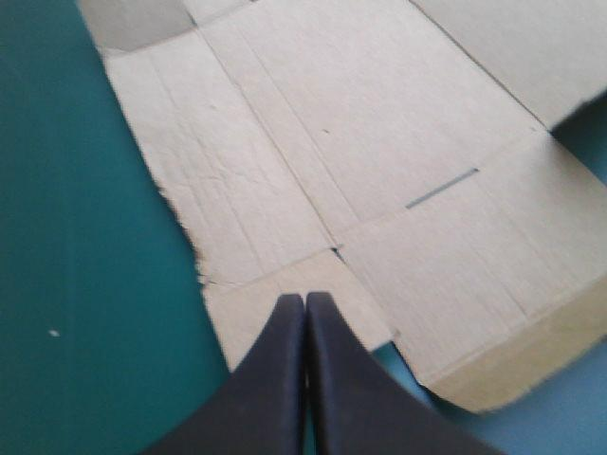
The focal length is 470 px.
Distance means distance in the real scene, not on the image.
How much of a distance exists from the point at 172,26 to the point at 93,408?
33.5cm

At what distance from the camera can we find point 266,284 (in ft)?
1.01

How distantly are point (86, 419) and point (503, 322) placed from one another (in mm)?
258

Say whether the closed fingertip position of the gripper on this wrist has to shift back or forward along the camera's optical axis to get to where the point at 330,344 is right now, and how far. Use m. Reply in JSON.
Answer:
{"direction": "back", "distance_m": 0.031}

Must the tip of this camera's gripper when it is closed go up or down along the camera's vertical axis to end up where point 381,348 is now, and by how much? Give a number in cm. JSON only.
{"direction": "down", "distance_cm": 5.4}

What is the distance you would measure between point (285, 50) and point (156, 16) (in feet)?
0.48

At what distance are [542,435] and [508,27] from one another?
28.9 centimetres

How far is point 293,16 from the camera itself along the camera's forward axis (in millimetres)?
424

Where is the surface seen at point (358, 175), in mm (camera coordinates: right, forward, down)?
(42, 336, -20)

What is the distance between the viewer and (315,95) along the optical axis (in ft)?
1.24

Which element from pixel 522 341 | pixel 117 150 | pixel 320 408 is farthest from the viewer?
pixel 117 150

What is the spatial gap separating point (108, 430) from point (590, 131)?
36.2 cm

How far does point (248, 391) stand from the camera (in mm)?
75

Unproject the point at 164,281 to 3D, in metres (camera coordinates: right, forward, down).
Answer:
(-0.094, 0.326, 0.054)

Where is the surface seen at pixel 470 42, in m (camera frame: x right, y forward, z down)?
(0.134, 0.370, -0.127)

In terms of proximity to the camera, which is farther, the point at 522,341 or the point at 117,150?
the point at 117,150

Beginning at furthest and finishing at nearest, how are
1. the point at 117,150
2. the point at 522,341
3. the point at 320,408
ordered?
the point at 117,150, the point at 522,341, the point at 320,408

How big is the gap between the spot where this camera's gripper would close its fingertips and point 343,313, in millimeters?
176

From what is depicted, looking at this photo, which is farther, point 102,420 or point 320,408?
point 102,420

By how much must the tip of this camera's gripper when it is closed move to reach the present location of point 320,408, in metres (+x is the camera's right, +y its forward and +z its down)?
(0.002, -0.046, 0.001)

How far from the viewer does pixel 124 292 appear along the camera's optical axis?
12.93 inches

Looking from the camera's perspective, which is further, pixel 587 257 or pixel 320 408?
pixel 587 257

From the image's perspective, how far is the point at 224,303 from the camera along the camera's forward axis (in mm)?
307

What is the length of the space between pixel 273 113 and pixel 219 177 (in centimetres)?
7.0

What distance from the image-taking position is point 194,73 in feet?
1.36

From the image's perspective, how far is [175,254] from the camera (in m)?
0.34

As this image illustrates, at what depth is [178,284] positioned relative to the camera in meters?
0.32
